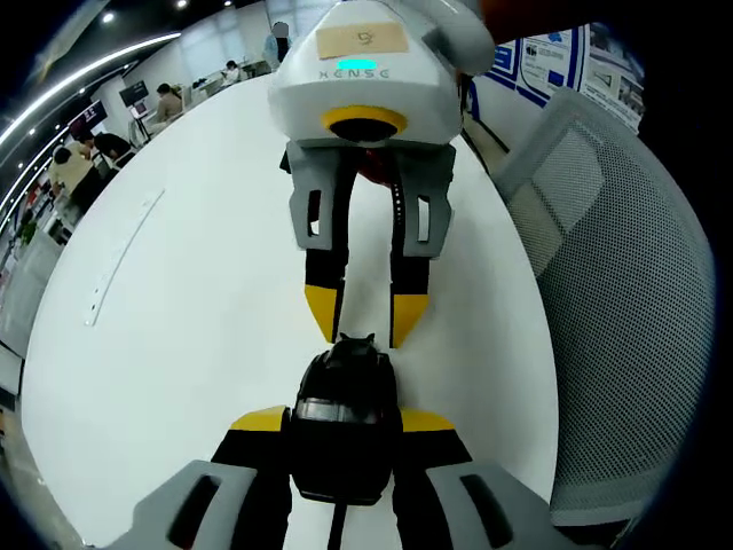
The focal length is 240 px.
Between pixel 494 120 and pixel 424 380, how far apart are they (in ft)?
8.51

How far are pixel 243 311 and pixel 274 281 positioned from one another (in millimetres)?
41

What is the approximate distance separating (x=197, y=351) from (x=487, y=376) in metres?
0.25

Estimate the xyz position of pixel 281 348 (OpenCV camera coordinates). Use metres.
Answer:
(-0.059, 0.047, 0.188)

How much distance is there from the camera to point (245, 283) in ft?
0.73

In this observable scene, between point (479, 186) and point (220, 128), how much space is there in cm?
69.0

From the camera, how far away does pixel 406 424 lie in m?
0.09

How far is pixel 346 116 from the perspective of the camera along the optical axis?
0.199 feet

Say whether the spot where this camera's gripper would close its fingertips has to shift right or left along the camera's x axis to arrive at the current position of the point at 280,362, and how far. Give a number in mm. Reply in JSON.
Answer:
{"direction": "left", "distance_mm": 63}

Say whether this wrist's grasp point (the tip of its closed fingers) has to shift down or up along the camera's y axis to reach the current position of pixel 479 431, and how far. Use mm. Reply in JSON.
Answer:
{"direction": "down", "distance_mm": 46}

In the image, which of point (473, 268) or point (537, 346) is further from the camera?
point (473, 268)

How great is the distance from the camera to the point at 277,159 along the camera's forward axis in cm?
33.9

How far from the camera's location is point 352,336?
18.8 cm

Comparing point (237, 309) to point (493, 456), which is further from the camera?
point (237, 309)

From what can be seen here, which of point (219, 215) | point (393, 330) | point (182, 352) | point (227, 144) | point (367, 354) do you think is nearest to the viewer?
point (367, 354)

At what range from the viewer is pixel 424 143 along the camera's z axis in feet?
0.33

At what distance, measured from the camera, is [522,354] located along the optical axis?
0.17 meters

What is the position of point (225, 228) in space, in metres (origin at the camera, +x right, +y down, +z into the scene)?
(-0.162, -0.078, 0.268)

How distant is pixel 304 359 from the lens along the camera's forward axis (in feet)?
0.60

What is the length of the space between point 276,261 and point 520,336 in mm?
239

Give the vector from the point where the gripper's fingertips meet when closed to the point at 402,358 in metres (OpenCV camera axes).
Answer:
(0.033, -0.008, 0.061)

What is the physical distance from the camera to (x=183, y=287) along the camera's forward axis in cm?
23.0

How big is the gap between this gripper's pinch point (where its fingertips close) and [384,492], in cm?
8.6

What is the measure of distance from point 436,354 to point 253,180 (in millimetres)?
335

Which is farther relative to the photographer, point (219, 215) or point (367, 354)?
point (219, 215)

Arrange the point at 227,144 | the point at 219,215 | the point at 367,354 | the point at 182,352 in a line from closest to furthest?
the point at 367,354 → the point at 182,352 → the point at 219,215 → the point at 227,144

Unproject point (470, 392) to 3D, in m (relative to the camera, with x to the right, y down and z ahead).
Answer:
(0.088, 0.077, 0.157)
